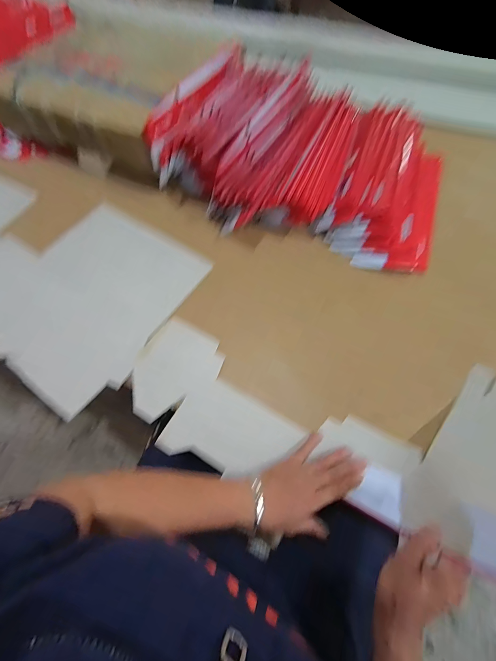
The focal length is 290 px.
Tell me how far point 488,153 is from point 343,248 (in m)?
0.520

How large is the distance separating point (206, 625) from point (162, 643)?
1.67 inches

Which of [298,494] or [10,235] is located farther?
[10,235]

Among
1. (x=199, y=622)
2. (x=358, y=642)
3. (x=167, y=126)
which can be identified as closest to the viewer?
(x=199, y=622)

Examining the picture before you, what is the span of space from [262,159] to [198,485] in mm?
595

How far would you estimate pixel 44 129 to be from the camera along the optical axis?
72.3 centimetres

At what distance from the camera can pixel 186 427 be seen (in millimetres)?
463

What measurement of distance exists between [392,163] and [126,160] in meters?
0.582

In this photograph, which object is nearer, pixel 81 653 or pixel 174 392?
pixel 81 653

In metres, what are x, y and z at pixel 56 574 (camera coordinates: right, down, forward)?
(-0.116, 0.148, 0.177)

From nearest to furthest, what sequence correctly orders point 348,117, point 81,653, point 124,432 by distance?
point 81,653 → point 348,117 → point 124,432

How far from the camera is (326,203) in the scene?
0.590m

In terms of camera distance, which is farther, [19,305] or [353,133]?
[353,133]

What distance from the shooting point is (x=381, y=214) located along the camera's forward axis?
544 millimetres

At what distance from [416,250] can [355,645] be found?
23.72 inches

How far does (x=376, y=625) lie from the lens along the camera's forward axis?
11.97 inches

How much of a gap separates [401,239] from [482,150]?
459 mm

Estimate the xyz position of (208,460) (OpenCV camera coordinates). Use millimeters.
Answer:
(-60, 198, 445)

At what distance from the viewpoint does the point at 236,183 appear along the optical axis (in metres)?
0.576

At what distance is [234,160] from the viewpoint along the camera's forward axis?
579 mm

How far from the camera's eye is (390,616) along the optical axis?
0.299 m

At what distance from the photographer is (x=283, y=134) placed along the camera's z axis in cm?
60.7

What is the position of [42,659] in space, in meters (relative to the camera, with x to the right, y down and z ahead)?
(-0.093, 0.148, 0.132)
